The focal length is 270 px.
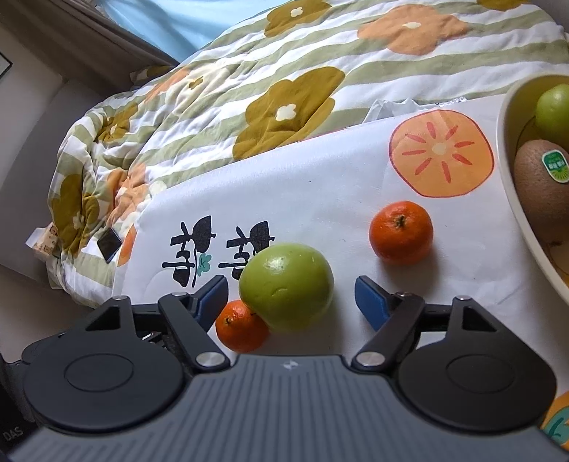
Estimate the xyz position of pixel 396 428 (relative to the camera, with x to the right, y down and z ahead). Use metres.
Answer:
(0.020, 0.036, 0.037)

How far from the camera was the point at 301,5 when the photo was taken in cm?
73.5

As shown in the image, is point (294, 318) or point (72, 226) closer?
point (294, 318)

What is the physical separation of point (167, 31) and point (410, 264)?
1610 mm

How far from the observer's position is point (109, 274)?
24.63 inches

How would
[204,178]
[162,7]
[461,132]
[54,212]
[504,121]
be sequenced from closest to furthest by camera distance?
[504,121], [461,132], [204,178], [54,212], [162,7]

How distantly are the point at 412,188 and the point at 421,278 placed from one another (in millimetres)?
63

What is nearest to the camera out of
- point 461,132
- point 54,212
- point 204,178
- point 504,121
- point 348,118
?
point 504,121

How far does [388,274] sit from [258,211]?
0.392 feet

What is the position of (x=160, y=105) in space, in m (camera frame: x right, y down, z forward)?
(-0.460, -0.458, 0.853)

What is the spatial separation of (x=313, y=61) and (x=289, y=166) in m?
0.498

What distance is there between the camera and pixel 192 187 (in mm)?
289

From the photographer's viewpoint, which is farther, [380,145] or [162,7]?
[162,7]

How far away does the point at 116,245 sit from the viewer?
0.681 m

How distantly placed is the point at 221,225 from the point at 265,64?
0.660 metres

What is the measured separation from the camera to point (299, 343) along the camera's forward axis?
170 millimetres

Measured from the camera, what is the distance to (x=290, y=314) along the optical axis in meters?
0.140

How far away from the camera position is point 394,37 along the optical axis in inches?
19.18

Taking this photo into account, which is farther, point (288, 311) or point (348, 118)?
point (348, 118)

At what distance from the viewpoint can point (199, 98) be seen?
2.530 feet

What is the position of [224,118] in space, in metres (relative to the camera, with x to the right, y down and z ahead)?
(-0.160, -0.296, 0.665)

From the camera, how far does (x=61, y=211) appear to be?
724 millimetres

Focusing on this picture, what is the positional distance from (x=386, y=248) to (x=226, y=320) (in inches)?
4.26
